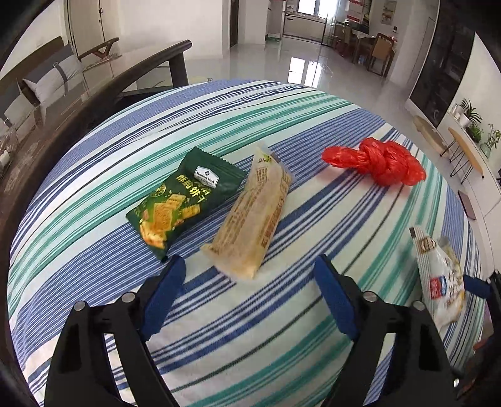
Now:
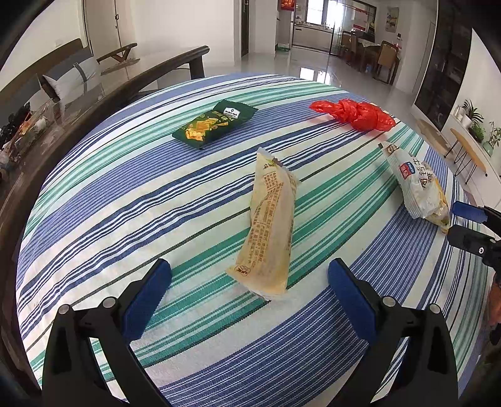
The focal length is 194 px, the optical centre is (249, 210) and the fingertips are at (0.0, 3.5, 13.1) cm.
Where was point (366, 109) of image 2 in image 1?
[395, 158]
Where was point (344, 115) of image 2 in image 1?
[368, 169]
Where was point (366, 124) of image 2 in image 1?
[392, 179]
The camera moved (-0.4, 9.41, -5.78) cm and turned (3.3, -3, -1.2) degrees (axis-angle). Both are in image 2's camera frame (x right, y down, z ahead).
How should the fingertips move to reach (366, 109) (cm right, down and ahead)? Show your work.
Match in image 1: (395, 158)
Lens distortion: too large to triangulate
Depth by eye ≈ 19.3 cm
Right of the camera ≈ 15.2 cm
Down from the camera ≈ -13.1 cm
Offset = (right, down, depth) − fingertips = (15.2, -13.1, 19.3) − (0.0, 3.5, 13.1) = (15.2, -16.6, 6.2) cm
If I closed now, would that point be between the fingertips? no
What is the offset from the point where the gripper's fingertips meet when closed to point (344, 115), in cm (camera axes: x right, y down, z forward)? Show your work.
Match in image 1: (368, 169)
Lens distortion: too large to triangulate
Depth by eye ≈ 20.7 cm
Right of the camera ≈ 12.3 cm
Down from the camera ≈ -12.3 cm
Offset = (right, down, depth) − fingertips = (12.3, -12.3, 20.7) − (0.0, 3.5, 13.1) = (12.3, -15.8, 7.6) cm
If I closed now, would that point be between the fingertips? no
